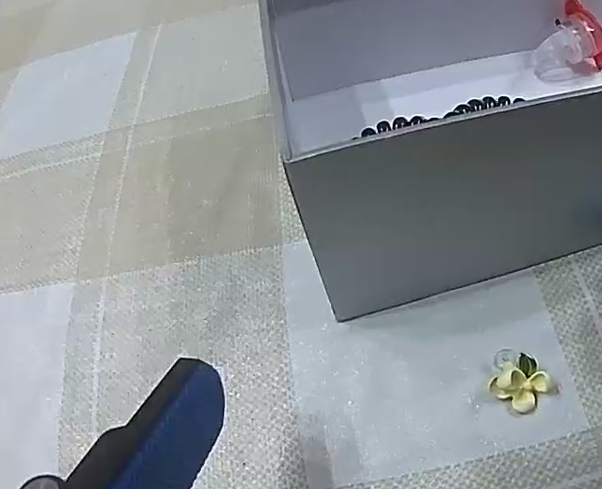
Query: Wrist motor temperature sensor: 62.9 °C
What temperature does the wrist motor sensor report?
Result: The wrist motor sensor reports a temperature of 62.9 °C.
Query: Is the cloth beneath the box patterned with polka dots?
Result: No, it has a checked pattern.
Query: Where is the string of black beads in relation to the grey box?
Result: The string of black beads is inside the grey box.
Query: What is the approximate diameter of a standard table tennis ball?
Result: About 40 millimetres.
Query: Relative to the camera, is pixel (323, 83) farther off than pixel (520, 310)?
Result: Yep.
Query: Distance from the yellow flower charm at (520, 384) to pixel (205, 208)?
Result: ~11.5 centimetres.
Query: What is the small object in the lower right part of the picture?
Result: It is a small, pale yellow flower-shaped ornament with a green leaf.
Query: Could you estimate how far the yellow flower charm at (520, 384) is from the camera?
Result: ~13.1 centimetres.
